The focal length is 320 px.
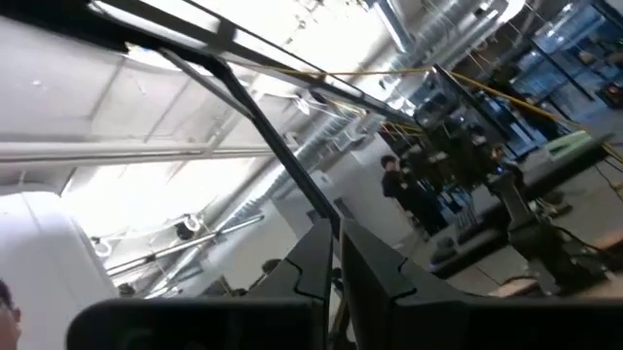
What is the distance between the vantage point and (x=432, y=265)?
4.093 ft

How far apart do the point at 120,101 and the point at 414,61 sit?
11.627 ft

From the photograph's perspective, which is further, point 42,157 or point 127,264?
point 127,264

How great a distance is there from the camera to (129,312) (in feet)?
0.11

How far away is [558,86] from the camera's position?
496.2cm

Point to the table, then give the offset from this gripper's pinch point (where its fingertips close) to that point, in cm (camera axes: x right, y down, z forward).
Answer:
[487,235], offset (64.0, 19.6, 103.2)

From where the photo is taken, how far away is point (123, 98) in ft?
8.59

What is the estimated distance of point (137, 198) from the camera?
3.54m

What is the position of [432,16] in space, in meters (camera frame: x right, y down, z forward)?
(1.548, -2.016, 3.903)

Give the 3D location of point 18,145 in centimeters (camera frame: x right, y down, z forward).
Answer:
(-204.2, -22.5, 219.7)

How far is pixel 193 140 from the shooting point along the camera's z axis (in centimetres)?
346.3

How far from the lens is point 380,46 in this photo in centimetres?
420.3

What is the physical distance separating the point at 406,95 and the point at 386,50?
74.5 cm

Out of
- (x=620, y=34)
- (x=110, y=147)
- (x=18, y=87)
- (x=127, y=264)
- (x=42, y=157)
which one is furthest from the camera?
(x=620, y=34)

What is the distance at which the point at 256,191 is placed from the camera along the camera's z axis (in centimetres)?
478.7

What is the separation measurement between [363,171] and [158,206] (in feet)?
9.91

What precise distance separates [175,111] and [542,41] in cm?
554.0

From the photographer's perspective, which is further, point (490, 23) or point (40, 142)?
point (490, 23)
